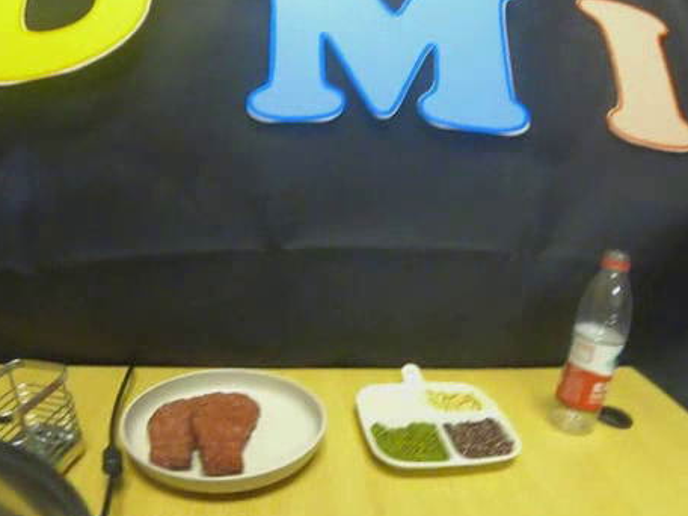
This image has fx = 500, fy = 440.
1. Distance of the bottle at (590,344) relative to the divided dish at (438,426) (centimeters)?
approx 19.5 centimetres
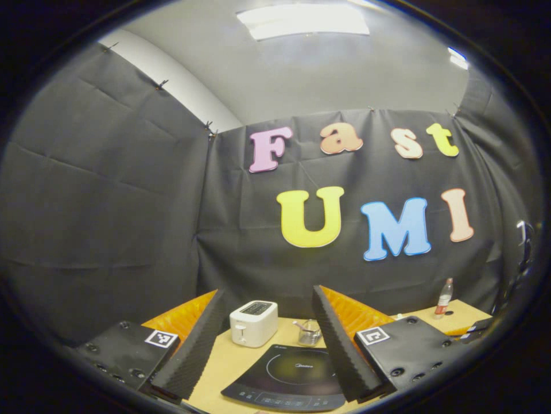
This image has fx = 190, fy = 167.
2. Distance of the spot at pixel (125,186) relative to the spot at pixel (190,334) (centimeters)?
approx 86.9 centimetres
